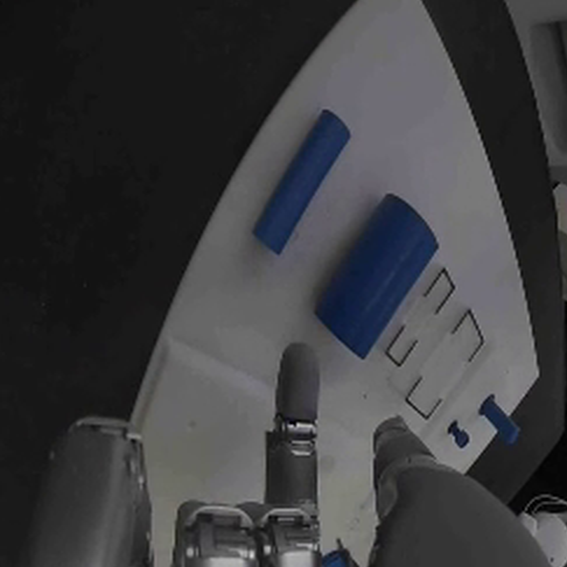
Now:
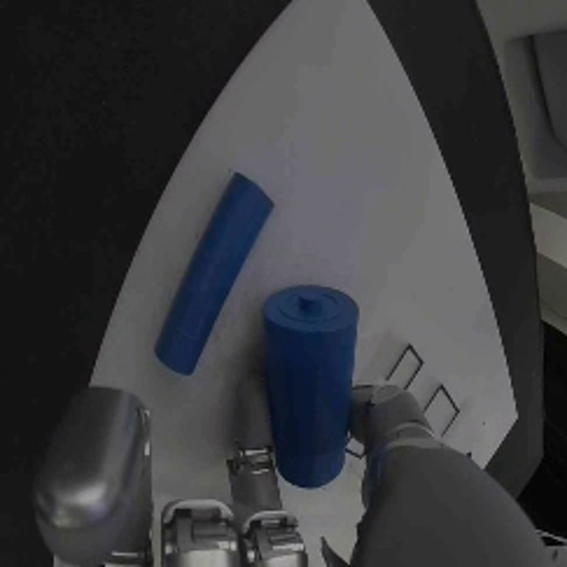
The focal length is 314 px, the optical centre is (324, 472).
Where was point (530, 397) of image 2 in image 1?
[552, 361]
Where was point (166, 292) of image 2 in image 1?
[264, 191]
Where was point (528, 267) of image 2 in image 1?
[549, 228]
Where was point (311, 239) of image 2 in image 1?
[372, 170]
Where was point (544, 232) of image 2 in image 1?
out of view
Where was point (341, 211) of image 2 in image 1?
[396, 152]
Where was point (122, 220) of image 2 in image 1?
[235, 131]
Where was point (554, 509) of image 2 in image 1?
out of view
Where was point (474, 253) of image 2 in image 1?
[501, 204]
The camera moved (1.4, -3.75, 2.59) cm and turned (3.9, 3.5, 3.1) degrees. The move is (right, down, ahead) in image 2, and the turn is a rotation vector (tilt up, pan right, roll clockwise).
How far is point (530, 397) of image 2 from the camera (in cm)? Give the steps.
Match in image 1: (552, 361)
Lens distortion: too large to triangulate
Depth ≈ 35.0 cm
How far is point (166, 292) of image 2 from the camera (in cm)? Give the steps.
Match in image 1: (264, 191)
Lens distortion: too large to triangulate
Depth ≈ 8.6 cm
